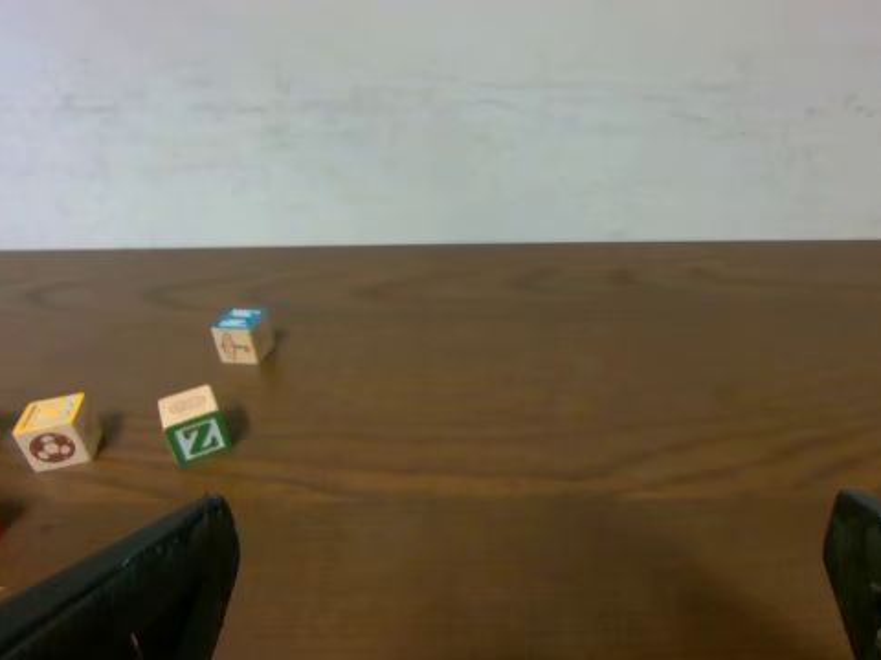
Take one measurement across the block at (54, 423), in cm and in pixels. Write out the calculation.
Actual size ≈ 4.0 cm
Edge pixels: (49, 399), (65, 465)
Apparent size = √((65 - 49)² + (465 - 399)²) = 68 px
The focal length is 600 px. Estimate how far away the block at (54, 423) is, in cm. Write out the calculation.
Depth = focal length × actual size / apparent size = 600 × 4.0 / 68 = 35.3 cm
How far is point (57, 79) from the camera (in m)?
0.531
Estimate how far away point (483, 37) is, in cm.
51.3
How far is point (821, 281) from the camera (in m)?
0.532
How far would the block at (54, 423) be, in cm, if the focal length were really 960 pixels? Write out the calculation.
Depth = focal length × actual size / apparent size = 960 × 4.0 / 68 = 56.5 cm
